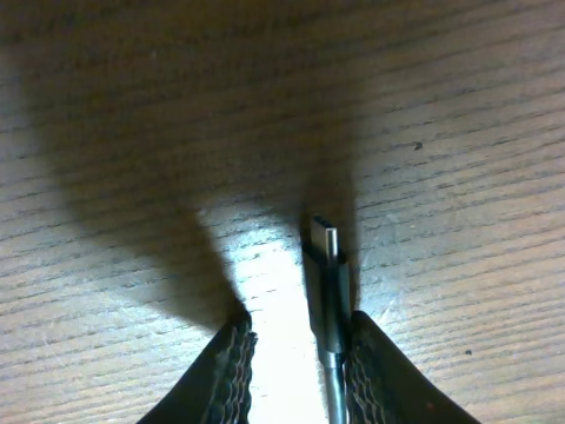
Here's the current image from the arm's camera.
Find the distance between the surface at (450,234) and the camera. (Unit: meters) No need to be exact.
I'd estimate 0.09 m.

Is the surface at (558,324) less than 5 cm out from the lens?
no

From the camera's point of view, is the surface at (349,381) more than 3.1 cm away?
yes

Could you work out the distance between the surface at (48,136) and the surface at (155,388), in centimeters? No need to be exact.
About 7 cm.

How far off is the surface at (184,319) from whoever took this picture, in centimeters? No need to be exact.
The surface at (184,319) sits about 9 cm away.

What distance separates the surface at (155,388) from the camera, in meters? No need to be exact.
Its depth is about 0.10 m.

